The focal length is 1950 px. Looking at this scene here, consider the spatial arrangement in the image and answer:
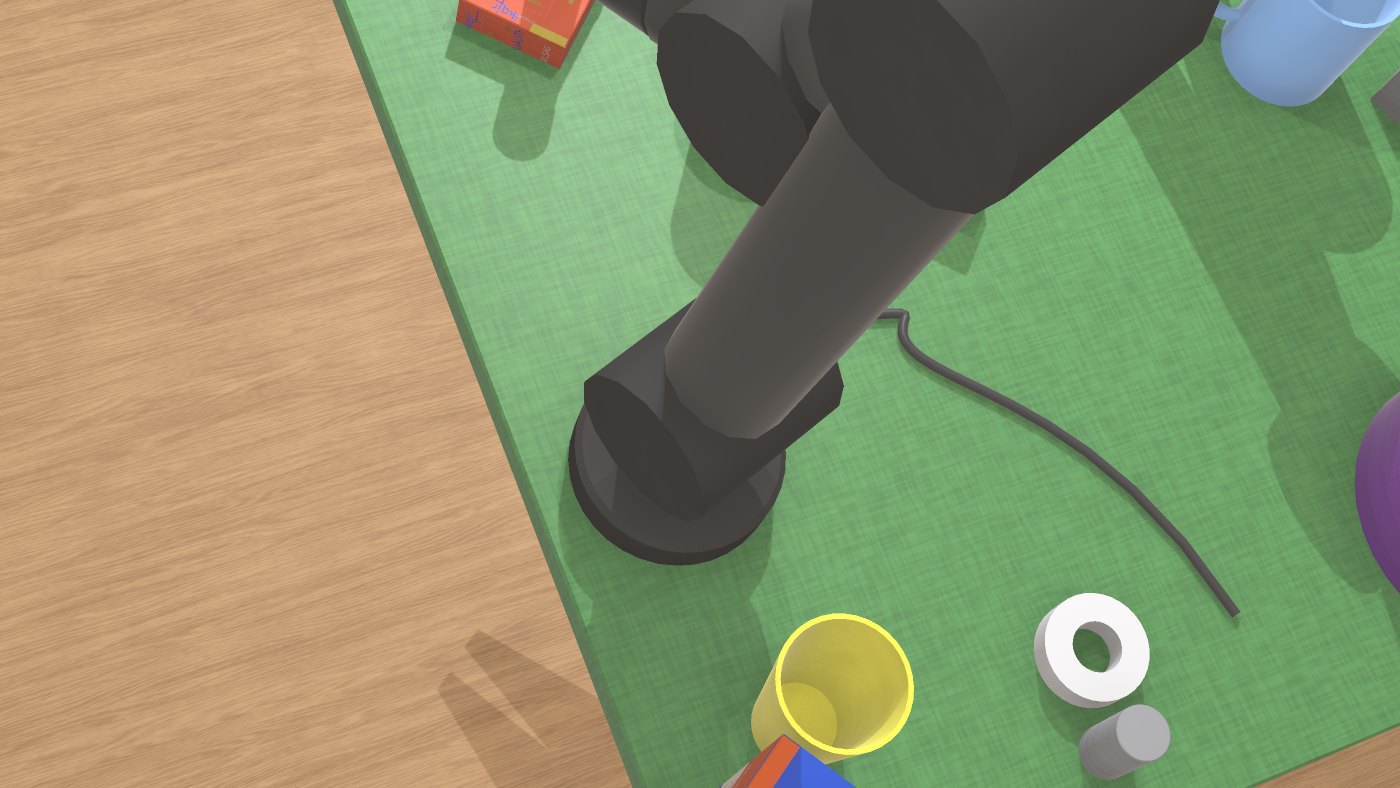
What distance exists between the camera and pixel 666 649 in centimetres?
115.5

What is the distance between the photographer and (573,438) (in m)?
1.167

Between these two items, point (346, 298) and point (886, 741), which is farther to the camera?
point (346, 298)

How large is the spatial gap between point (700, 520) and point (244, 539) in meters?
1.011

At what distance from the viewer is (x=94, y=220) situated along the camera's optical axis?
213.4 cm

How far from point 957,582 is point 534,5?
458 millimetres

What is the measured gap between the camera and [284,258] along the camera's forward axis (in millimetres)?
2163

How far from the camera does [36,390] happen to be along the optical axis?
2052 millimetres

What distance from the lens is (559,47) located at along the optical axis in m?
1.260

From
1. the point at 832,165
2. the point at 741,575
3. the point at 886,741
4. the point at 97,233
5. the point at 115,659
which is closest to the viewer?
the point at 832,165

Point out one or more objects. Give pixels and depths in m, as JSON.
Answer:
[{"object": "cup", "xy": [835, 689], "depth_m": 1.147}, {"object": "cylinder", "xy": [1124, 742], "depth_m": 1.130}]

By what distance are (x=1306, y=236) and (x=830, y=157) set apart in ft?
2.258

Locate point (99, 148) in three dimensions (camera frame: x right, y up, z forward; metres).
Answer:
(-0.666, 0.272, 2.165)

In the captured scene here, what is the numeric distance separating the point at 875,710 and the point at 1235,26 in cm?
58.9

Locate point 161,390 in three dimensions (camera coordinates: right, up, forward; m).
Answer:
(-0.573, 0.004, 2.080)

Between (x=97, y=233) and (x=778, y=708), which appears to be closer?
(x=778, y=708)

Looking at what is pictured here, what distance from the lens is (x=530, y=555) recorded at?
82.54 inches

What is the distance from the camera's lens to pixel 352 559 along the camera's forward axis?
2055 mm
